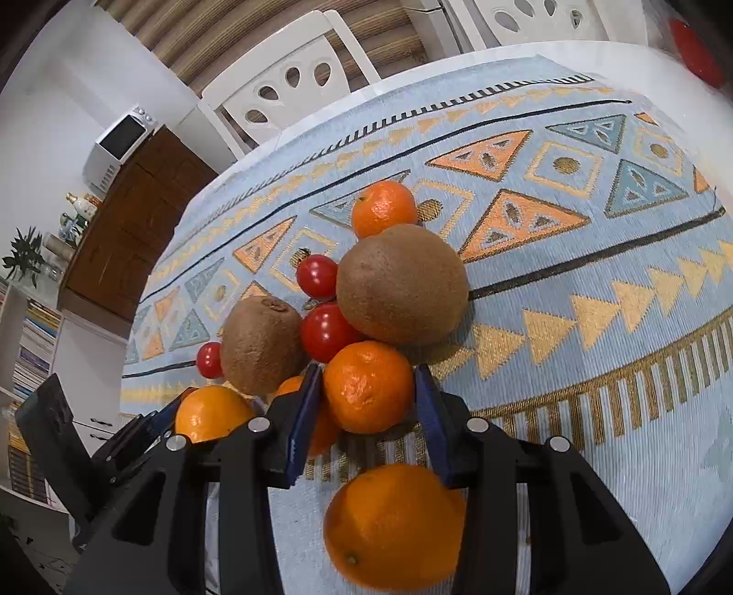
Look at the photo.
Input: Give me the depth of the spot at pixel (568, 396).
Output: about 9.6 centimetres
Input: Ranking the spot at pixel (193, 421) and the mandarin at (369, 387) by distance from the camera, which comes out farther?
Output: the spot at pixel (193, 421)
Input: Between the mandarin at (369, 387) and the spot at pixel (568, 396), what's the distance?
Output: about 8.9 centimetres
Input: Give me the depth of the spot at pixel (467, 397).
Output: about 11.9 centimetres
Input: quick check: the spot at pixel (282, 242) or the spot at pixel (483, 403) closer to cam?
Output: the spot at pixel (483, 403)
